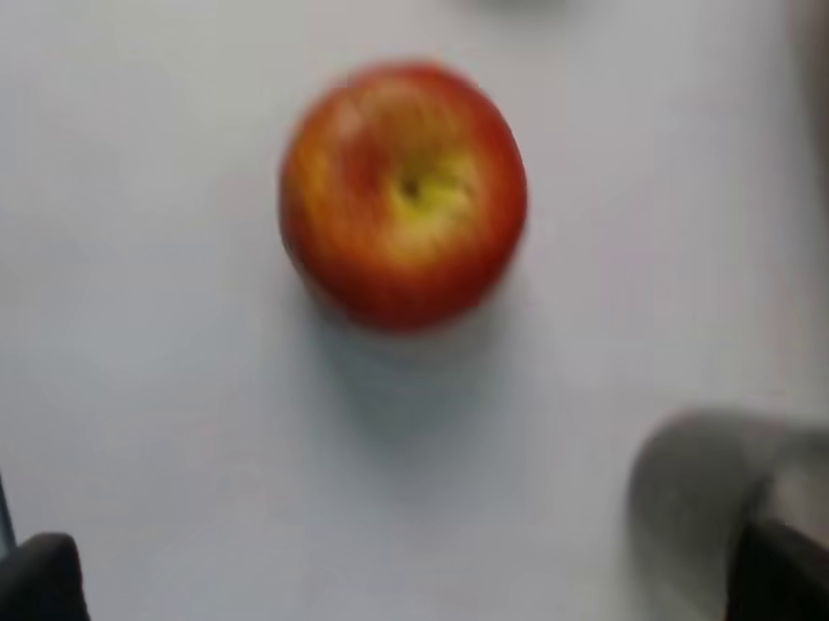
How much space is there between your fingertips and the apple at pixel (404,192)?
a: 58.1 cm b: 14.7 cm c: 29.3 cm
b
